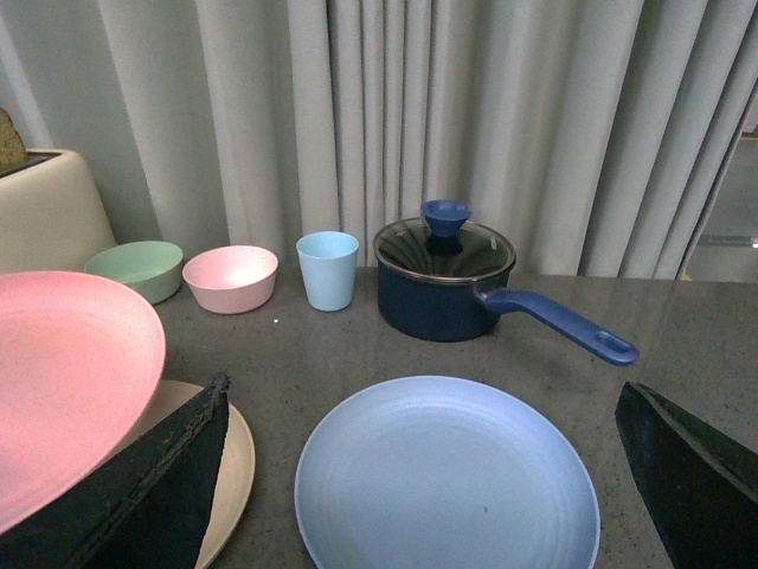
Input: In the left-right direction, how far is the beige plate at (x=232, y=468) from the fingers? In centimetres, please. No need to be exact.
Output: left 13
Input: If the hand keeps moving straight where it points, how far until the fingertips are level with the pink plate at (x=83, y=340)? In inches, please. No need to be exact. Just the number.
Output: 9
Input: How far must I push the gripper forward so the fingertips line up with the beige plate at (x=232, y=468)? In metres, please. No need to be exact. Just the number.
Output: 0.18
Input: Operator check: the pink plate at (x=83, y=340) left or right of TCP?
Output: left
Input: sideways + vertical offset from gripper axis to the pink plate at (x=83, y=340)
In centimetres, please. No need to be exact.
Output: left 24; down 15
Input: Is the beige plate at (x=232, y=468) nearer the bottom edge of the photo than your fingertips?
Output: yes
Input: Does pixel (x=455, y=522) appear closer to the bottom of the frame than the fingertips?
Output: yes
